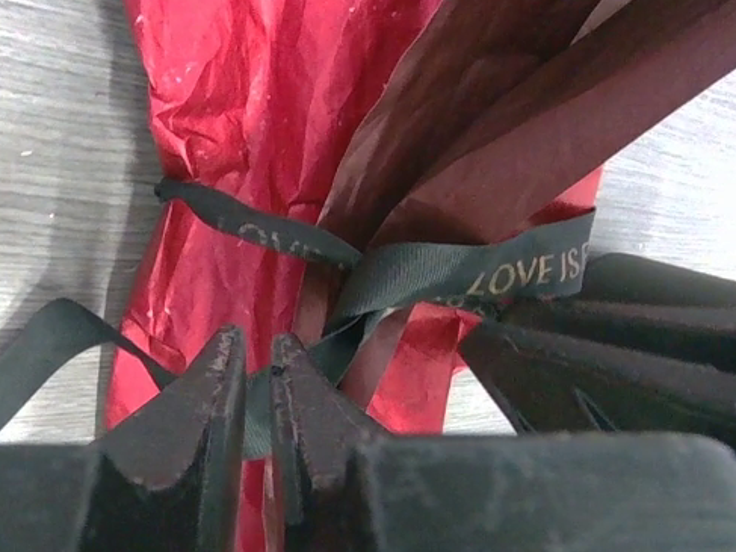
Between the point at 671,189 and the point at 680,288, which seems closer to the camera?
the point at 680,288

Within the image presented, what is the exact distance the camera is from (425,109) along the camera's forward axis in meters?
0.199

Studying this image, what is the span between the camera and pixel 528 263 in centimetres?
20.3

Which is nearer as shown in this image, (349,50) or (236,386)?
(236,386)

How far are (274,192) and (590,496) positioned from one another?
205 millimetres

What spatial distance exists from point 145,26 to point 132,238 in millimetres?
74

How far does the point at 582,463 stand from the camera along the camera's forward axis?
1.40 inches

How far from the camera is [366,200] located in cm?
20.2

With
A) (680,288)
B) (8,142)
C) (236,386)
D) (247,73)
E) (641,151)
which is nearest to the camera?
(236,386)

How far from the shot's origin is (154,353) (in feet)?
0.752

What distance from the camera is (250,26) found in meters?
0.214

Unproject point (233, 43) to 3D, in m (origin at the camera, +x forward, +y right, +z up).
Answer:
(0.209, -0.044, 0.077)

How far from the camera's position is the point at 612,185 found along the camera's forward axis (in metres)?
0.427

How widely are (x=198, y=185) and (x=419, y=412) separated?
0.112m

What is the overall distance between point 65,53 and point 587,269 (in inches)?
12.49

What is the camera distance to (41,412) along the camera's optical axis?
0.711ft

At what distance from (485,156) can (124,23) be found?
127 millimetres

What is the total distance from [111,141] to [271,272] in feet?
0.245

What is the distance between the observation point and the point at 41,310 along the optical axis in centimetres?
20.8

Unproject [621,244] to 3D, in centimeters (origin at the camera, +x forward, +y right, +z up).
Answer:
(44.9, 16.0, 2.1)

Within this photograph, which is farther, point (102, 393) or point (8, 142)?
point (102, 393)

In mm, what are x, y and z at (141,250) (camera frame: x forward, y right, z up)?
(229, -83, 9)

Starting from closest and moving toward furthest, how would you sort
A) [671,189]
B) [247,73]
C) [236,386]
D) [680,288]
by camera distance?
[236,386] → [247,73] → [680,288] → [671,189]
